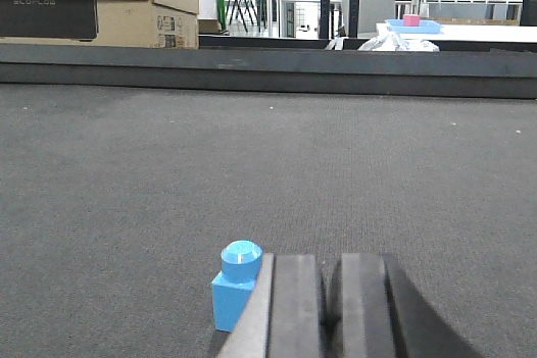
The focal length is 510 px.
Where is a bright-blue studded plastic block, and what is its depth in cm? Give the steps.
Position in the image: (236, 285)
Endpoints: (217, 329), (247, 240)
Span in the image = sqrt((247 - 217)^2 + (329 - 240)^2) = 94 px
Real span: about 6.2 cm
Distance = focal length * real span / span in the image = 510 * 6.2 / 94 = 33.6 cm
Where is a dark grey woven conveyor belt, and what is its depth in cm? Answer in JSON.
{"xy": [460, 183], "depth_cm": 57.0}
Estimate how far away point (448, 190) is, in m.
0.552
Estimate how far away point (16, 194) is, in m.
0.531
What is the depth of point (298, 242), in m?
0.446
